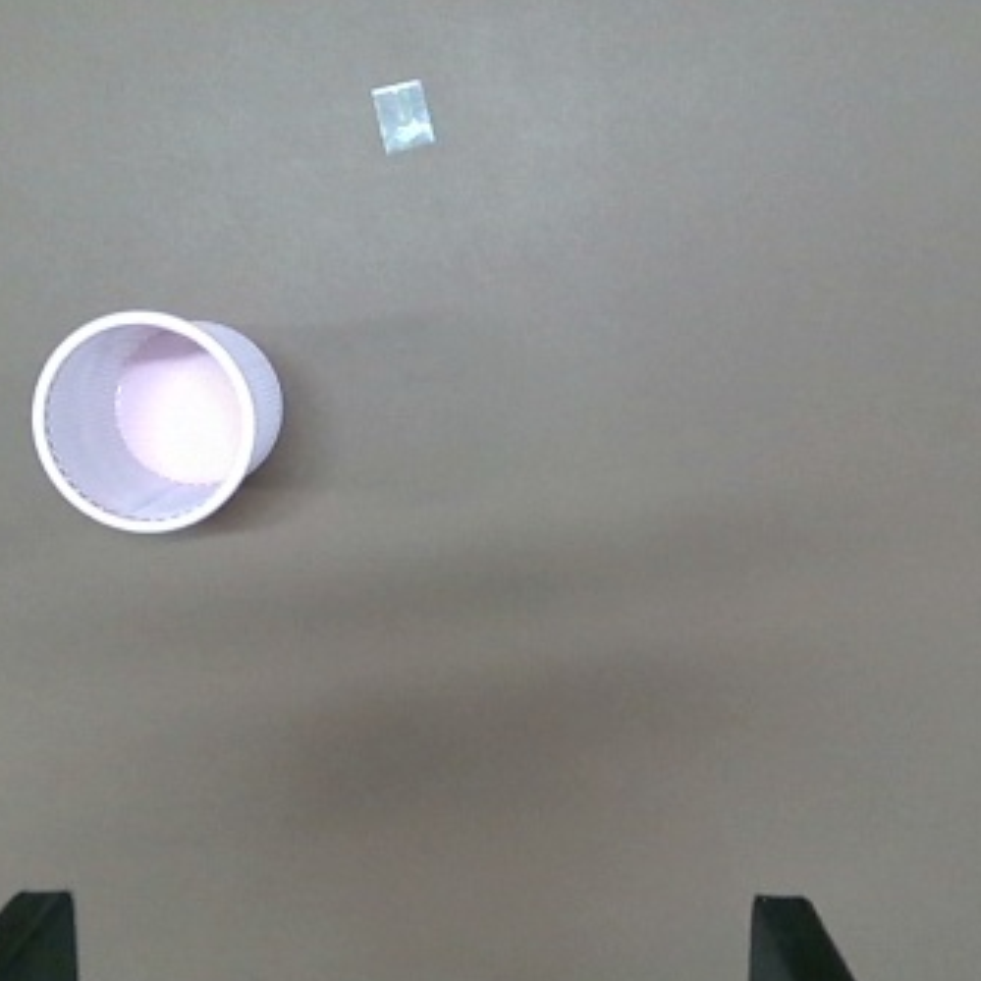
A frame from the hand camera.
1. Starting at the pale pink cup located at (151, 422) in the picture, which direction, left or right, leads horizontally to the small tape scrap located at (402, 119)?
Right
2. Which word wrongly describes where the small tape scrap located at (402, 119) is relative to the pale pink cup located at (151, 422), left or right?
Left
